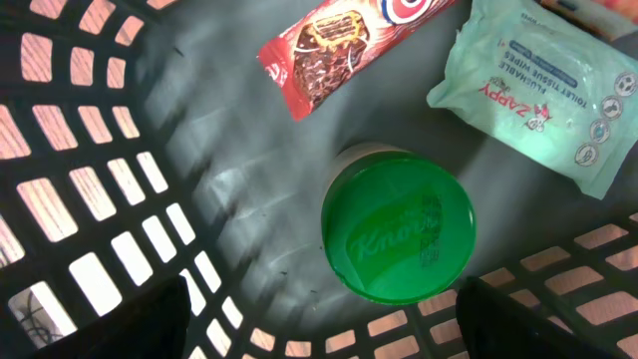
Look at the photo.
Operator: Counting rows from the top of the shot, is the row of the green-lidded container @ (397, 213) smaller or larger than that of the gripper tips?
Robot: The row number is smaller for the green-lidded container @ (397, 213).
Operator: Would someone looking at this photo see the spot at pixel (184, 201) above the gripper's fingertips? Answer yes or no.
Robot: Yes.
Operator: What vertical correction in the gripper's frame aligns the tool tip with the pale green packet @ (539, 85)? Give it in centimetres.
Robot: The TCP, moving up or down in the gripper's frame to center on the pale green packet @ (539, 85), needs to go 4.0 cm up.
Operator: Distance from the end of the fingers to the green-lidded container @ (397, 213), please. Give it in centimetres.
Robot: About 5.7 cm straight-line.
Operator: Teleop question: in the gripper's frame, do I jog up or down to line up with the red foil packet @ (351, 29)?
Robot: To aim directly at the red foil packet @ (351, 29), the end effector must shift, in its own frame, up.
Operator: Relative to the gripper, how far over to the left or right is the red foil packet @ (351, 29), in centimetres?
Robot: For the red foil packet @ (351, 29): 1.8 cm to the right.
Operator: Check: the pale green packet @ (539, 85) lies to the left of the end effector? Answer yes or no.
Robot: no
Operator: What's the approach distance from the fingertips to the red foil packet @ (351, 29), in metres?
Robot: About 0.132 m along the axis.
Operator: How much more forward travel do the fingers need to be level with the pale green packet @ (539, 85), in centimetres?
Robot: Something like 11.9 cm.
